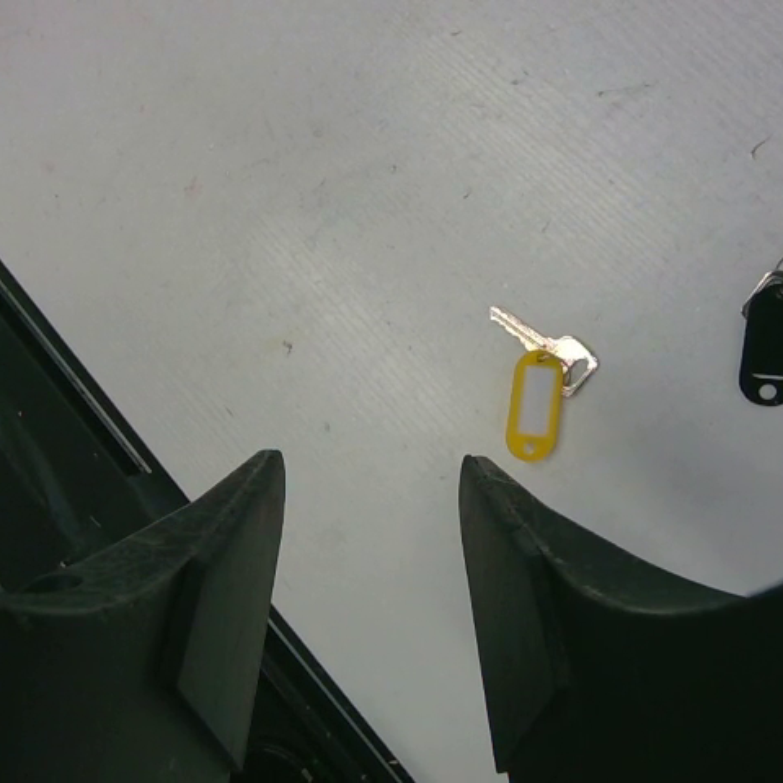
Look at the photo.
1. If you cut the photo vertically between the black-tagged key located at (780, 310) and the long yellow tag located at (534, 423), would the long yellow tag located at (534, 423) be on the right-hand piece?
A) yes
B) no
B) no
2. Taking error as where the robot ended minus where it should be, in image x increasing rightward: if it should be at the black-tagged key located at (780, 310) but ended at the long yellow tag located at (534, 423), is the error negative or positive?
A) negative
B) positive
A) negative
